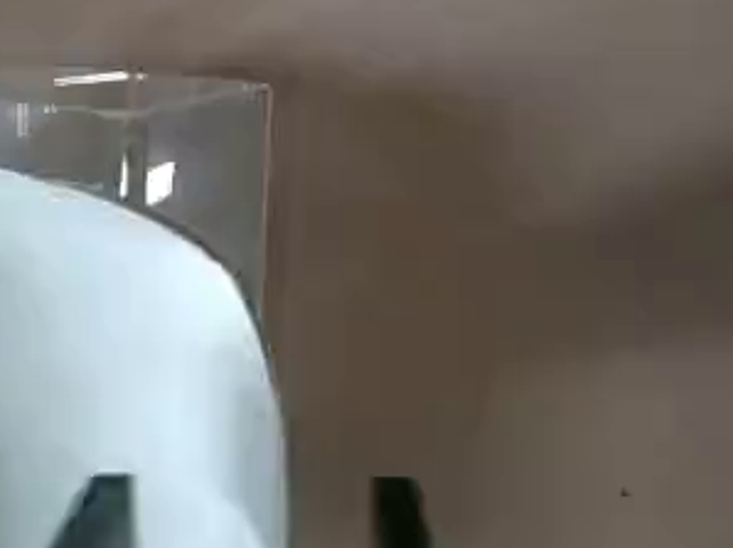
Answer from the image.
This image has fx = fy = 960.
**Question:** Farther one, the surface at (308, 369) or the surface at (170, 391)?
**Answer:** the surface at (308, 369)

